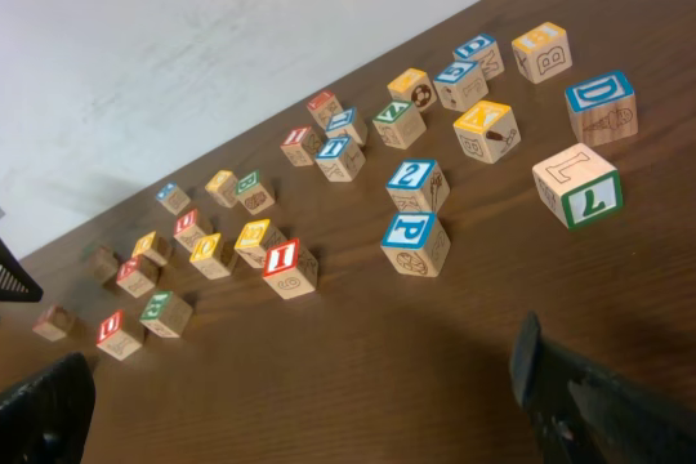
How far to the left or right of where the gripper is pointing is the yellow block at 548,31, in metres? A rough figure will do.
0.20 to the right
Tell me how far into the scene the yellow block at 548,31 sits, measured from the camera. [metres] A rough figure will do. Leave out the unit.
0.33
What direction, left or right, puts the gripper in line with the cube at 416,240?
right
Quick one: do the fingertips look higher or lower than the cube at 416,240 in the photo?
lower
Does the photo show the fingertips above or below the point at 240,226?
below
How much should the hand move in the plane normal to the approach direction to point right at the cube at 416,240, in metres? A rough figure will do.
0.07 to the right, then 0.04 down
